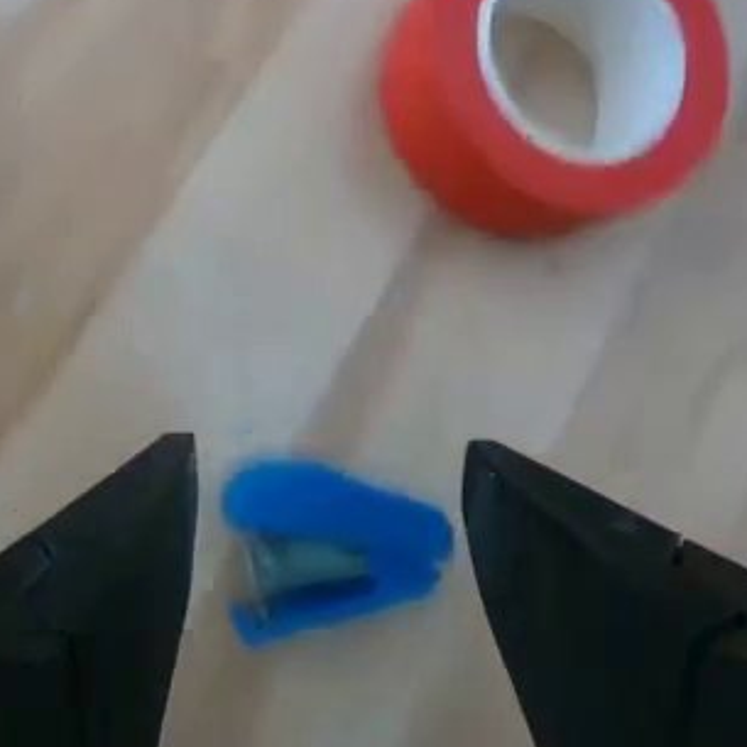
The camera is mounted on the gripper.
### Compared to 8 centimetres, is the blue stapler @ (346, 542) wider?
no

